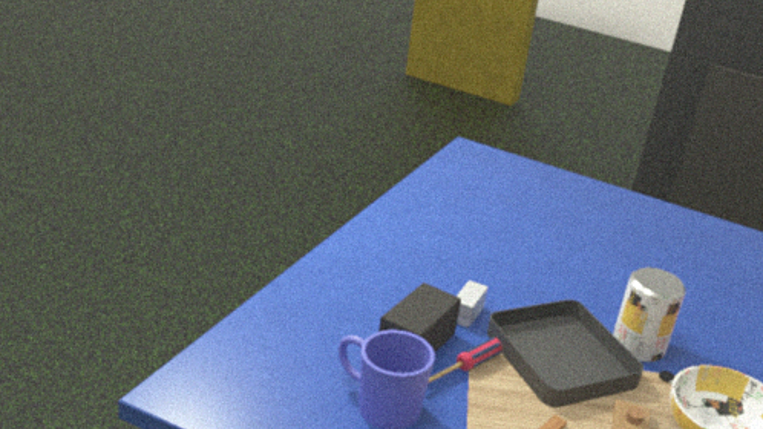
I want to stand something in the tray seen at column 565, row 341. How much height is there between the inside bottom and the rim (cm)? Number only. 2.6
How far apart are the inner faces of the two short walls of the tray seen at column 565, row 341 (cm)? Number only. 16.5
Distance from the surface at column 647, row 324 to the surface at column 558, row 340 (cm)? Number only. 12.2
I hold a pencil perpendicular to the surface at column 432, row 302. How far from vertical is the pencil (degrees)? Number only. 0
